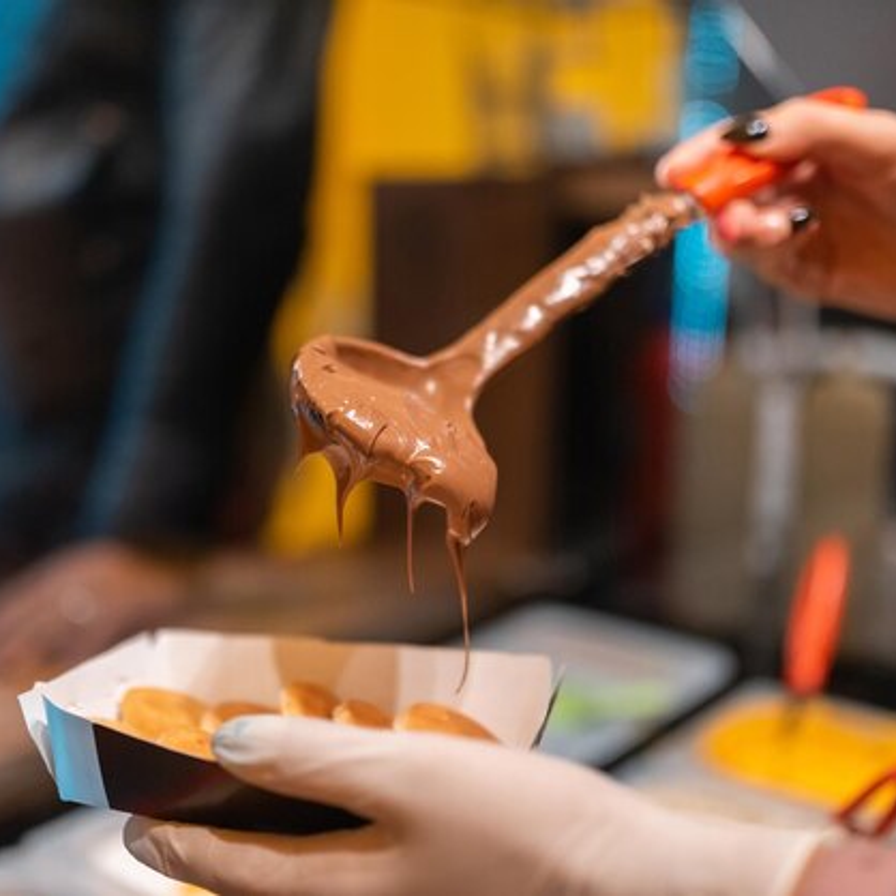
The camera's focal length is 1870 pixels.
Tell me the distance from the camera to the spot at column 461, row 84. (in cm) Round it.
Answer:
approximately 129cm
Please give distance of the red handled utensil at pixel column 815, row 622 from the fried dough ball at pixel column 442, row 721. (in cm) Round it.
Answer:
approximately 41cm
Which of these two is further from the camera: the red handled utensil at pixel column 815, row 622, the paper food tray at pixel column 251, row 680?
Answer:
the red handled utensil
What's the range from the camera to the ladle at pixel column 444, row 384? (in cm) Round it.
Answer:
approximately 67cm
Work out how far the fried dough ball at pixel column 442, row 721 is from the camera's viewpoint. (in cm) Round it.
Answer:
approximately 62cm
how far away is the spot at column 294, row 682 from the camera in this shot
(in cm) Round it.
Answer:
approximately 65cm
